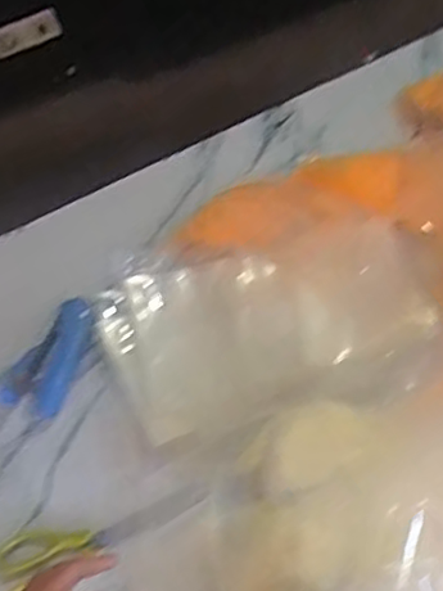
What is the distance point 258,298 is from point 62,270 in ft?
0.78

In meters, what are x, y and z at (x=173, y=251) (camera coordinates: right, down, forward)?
(-0.048, -0.045, 0.771)

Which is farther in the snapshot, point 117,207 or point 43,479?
point 117,207

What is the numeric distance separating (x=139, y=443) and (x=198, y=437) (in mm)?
55

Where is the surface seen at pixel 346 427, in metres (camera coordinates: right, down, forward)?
(0.107, 0.113, 0.616)

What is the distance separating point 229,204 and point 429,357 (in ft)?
0.90

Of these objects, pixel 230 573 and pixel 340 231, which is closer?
pixel 230 573

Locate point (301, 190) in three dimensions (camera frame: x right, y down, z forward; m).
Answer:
(0.083, -0.107, 0.766)

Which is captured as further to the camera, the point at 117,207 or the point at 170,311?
the point at 117,207

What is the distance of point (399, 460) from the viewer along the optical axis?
0.57 meters

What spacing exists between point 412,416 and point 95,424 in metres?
0.30

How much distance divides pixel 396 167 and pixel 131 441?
37.2 centimetres

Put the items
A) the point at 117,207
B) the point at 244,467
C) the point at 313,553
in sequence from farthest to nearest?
1. the point at 117,207
2. the point at 244,467
3. the point at 313,553

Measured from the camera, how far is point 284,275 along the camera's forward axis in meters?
0.74

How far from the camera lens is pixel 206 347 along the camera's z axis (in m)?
0.72

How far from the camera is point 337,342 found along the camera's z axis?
0.69 meters

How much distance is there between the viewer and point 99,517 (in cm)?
64.1

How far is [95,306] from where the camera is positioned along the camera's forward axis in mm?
735

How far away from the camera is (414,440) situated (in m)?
0.58

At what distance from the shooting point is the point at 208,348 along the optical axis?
0.72 m

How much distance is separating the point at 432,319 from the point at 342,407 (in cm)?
11.9

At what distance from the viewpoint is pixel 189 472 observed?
63.9 centimetres

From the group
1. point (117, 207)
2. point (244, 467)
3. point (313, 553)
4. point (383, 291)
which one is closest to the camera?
point (313, 553)
